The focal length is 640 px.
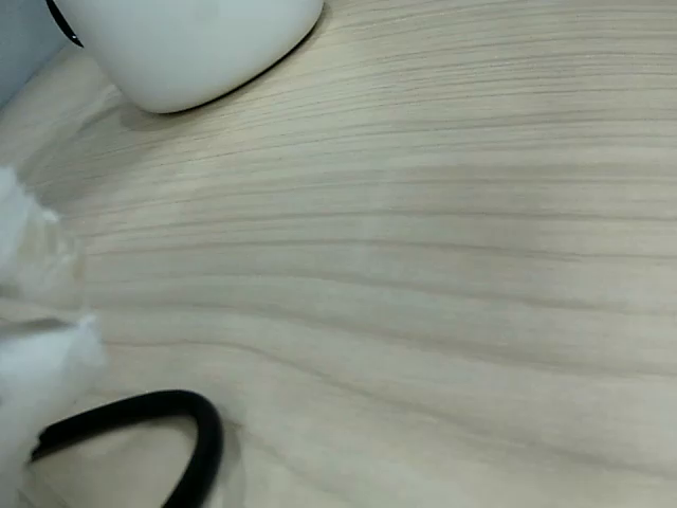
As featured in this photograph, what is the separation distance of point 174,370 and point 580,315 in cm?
7.0

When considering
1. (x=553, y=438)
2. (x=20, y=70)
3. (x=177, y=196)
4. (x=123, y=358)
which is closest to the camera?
(x=553, y=438)

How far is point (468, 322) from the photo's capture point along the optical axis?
89 millimetres

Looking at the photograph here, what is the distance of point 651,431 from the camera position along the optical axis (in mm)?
65

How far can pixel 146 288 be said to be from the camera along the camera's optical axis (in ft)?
0.428

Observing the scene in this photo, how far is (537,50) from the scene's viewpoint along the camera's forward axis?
131mm

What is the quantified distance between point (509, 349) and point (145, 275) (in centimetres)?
8.6

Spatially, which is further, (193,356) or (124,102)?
(124,102)

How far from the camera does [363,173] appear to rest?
0.124m

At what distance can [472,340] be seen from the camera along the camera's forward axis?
0.283 feet

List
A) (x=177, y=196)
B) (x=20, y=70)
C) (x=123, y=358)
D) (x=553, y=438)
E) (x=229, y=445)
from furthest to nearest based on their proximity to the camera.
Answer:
1. (x=20, y=70)
2. (x=177, y=196)
3. (x=123, y=358)
4. (x=229, y=445)
5. (x=553, y=438)

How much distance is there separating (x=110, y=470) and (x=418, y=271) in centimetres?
6.4

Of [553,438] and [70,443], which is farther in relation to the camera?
[70,443]

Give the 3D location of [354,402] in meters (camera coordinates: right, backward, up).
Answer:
(-0.002, -0.088, -0.019)

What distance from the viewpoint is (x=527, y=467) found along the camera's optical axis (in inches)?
2.75

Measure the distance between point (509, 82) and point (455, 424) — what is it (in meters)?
0.079

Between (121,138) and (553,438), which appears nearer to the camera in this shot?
(553,438)

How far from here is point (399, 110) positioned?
136 mm

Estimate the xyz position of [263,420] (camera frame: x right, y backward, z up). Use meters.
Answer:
(-0.016, -0.092, -0.023)

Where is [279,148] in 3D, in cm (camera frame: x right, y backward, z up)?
(-2.1, -14.6, 2.8)

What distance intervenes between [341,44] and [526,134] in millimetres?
84

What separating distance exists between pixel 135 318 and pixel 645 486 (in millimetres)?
104

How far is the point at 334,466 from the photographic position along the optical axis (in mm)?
81
